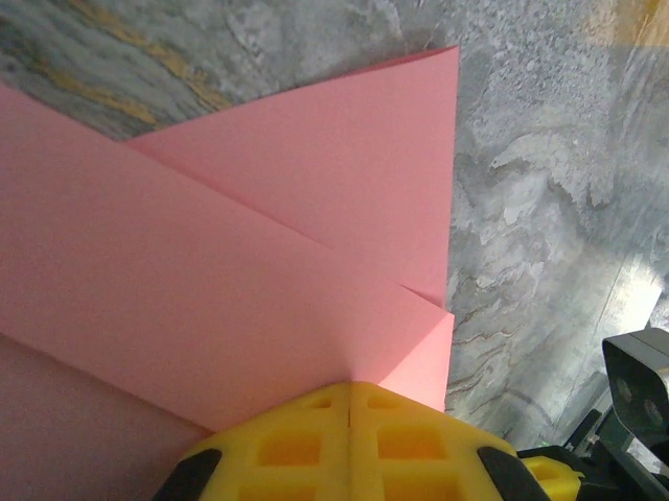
distance from camera to the surface at 462,52: 7.7cm
the paper plane at 261,261 depth from viewpoint: 6.2cm
the surface at 425,249 vs the surface at 283,327 farther: the surface at 425,249
farther one between the surface at 591,287 and the surface at 607,354: the surface at 591,287
